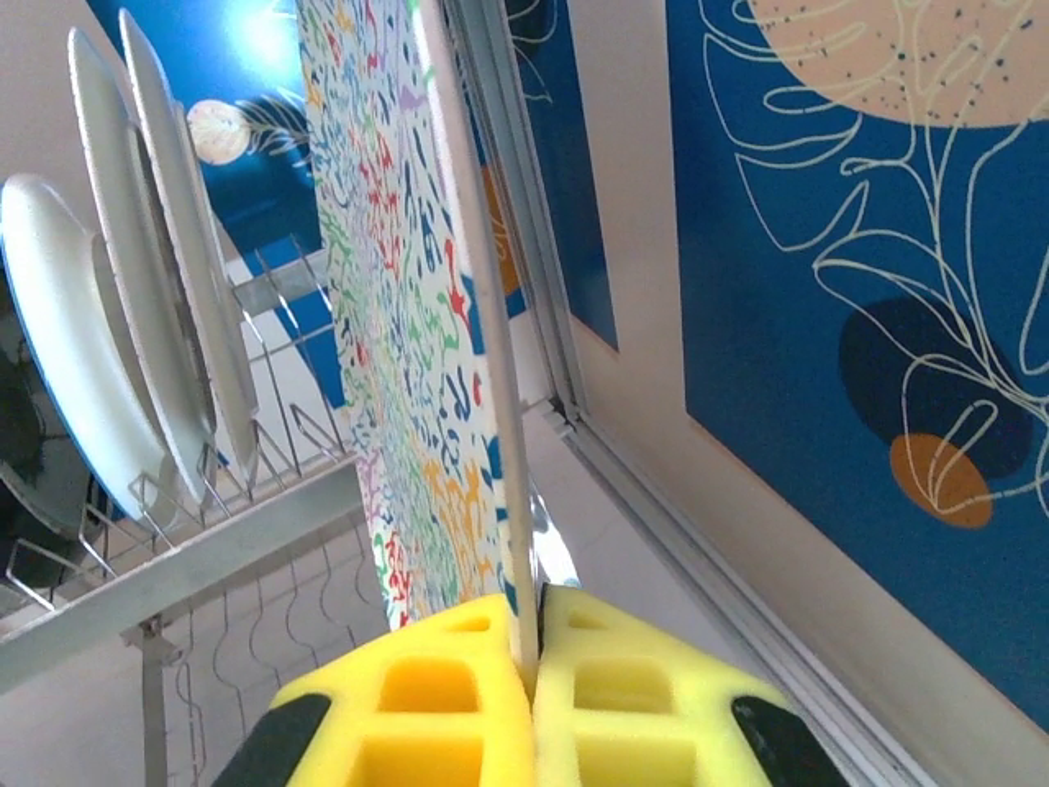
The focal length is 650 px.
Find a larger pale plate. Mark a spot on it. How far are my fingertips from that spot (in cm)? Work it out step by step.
Where the fingertips would meet: at (530, 623), depth ≈ 9.4 cm
Larger pale plate: at (56, 261), depth ≈ 28.7 cm
Forward = object depth − fingertip depth = 28.7 − 9.4 = 19.3 cm
Right of the fingertips ≈ -21.1 cm
Down from the fingertips ≈ -9.3 cm
Distance = √(forward² + right² + down²) = √(19.3² + (-21.1)² + (-9.3)²) = 30.1 cm
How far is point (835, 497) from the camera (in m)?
0.455
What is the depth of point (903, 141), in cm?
28.1
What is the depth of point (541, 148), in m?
0.608
